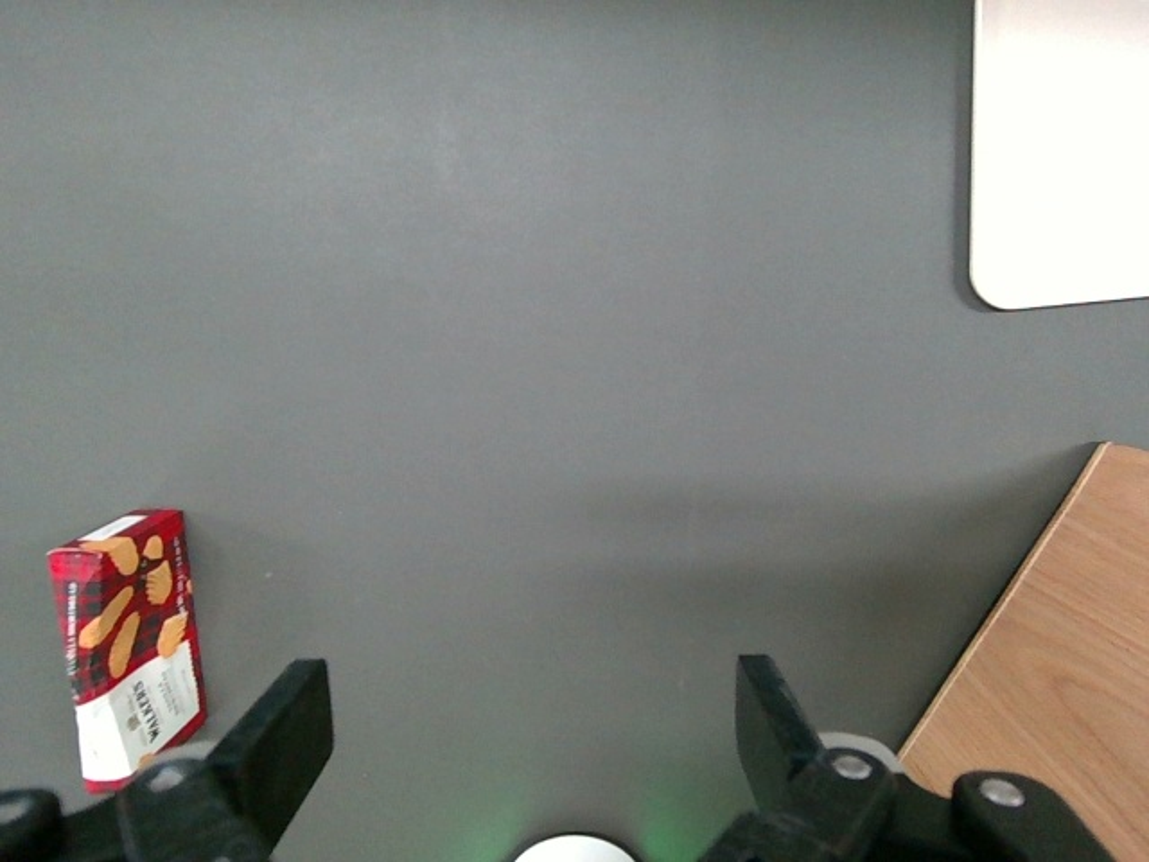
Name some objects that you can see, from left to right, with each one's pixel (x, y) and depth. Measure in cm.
- red shortbread cookie box: [122, 589], 55.9 cm
- wooden board: [1052, 686], 52.6 cm
- white rectangular panel: [1060, 169], 54.2 cm

